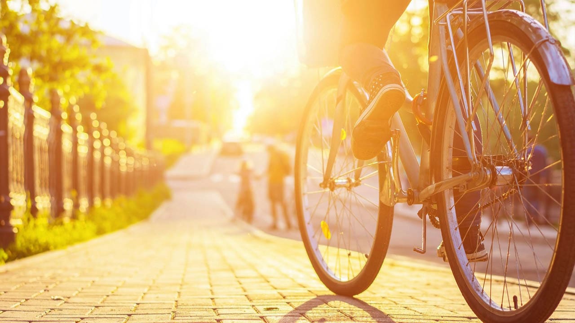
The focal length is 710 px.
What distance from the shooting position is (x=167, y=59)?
125 feet

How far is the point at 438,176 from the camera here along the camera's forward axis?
8.66 feet

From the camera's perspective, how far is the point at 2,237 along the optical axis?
20.8 ft

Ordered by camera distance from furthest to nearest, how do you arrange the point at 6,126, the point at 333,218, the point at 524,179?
1. the point at 6,126
2. the point at 333,218
3. the point at 524,179

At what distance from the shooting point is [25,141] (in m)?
8.02

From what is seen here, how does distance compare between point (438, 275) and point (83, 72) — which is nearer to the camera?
point (438, 275)

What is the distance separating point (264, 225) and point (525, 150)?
15670mm

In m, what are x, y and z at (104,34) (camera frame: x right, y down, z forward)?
(-3.31, -2.31, 12.92)

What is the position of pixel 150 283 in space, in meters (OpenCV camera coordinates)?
(-0.79, 0.71, 4.12)

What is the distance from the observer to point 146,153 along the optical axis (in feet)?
90.2

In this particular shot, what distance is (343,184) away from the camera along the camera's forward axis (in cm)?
356

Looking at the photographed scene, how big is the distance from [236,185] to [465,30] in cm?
3600

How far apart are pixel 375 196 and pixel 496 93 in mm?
4236

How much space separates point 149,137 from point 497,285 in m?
28.1

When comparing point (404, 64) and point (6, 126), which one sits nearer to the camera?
point (404, 64)

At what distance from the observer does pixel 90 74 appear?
43.8ft

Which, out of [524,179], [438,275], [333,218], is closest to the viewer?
[524,179]

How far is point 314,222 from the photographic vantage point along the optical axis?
380 centimetres

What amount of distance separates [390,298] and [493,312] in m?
1.20

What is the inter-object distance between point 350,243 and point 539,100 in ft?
5.09

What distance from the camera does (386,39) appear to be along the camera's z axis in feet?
9.89

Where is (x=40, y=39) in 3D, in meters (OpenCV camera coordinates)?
(-4.28, -2.12, 12.34)

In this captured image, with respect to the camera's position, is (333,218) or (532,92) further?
(333,218)
